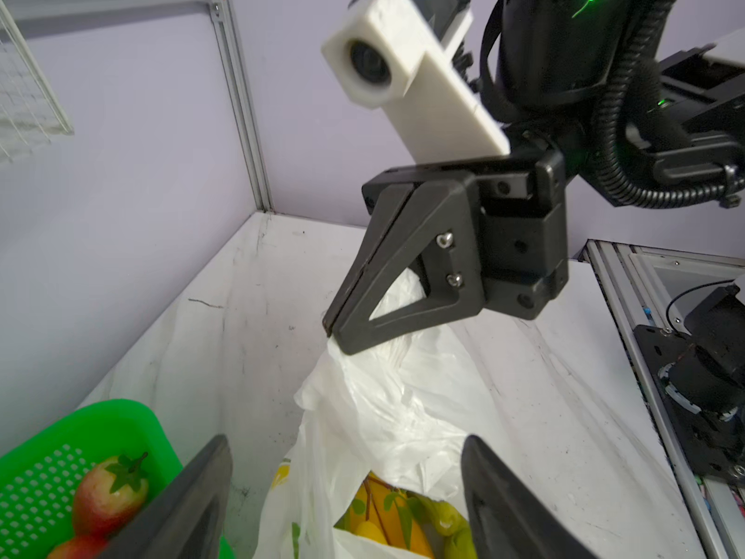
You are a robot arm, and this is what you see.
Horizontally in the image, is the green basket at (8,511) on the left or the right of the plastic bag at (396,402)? Left.
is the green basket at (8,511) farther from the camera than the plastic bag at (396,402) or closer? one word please Farther.
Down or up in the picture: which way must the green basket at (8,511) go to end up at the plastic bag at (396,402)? Up.
